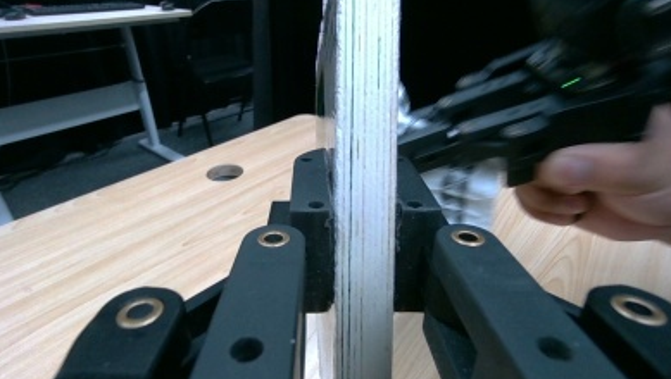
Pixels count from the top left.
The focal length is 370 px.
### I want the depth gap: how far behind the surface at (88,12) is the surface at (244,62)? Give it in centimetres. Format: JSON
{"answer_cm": 50.6}

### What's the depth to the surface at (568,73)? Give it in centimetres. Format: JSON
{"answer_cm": 18.5}

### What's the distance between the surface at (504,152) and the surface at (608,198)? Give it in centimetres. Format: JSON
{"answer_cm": 7.1}

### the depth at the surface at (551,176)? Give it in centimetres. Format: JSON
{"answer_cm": 18.6}

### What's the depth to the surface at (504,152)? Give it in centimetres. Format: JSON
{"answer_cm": 18.5}

